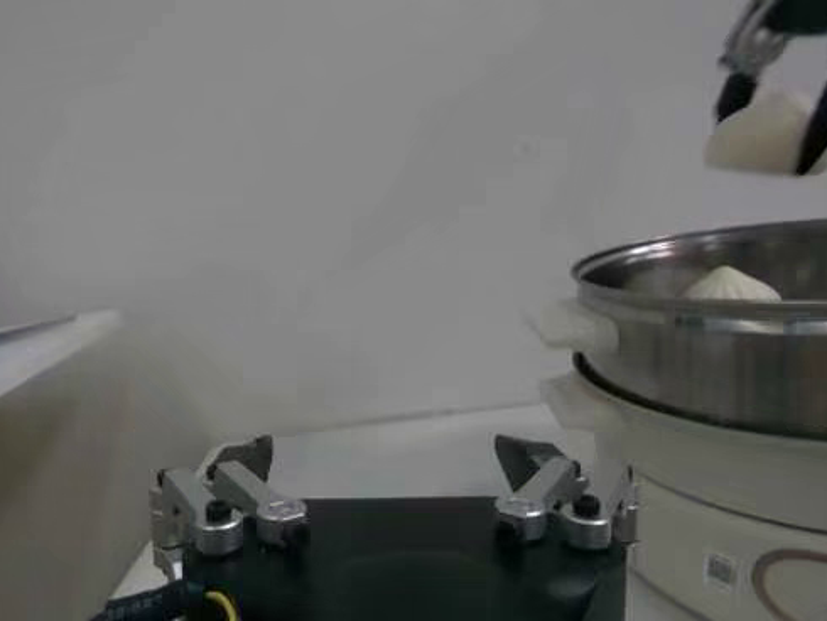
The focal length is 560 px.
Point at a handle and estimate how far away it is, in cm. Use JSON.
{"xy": [571, 326], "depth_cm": 37.6}
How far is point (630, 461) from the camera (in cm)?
37.1
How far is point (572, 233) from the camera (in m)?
0.680
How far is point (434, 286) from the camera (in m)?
0.705
